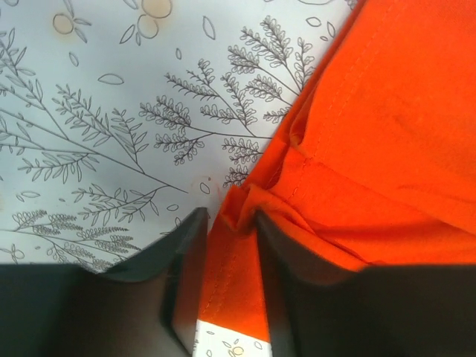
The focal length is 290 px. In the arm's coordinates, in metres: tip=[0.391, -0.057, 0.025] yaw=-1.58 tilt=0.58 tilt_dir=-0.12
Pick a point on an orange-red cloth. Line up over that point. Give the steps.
Orange-red cloth: pixel (364, 175)
Where the gripper would land: (229, 216)
Error right in the image ≈ 0.069 m
Error up in the image ≈ 0.021 m
Image right, in the arm's axes = (cos(yaw), sin(yaw)) = (cos(-1.58), sin(-1.58)) = (-0.009, -1.000)
Image up, in the arm's axes = (-sin(yaw), cos(yaw)) = (1.000, -0.009)
Move = error right × image right + error up × image up = 0.069 × (-0.009, -1.000) + 0.021 × (1.000, -0.009) = (0.020, -0.069) m
New position = tip + move = (0.391, -0.057) + (0.020, -0.069) = (0.411, -0.126) m
Length of the move = √(0.020² + (-0.069)²) = 0.072 m
Lined up already (within 0.02 m)? 0.072 ≥ 0.02, so no
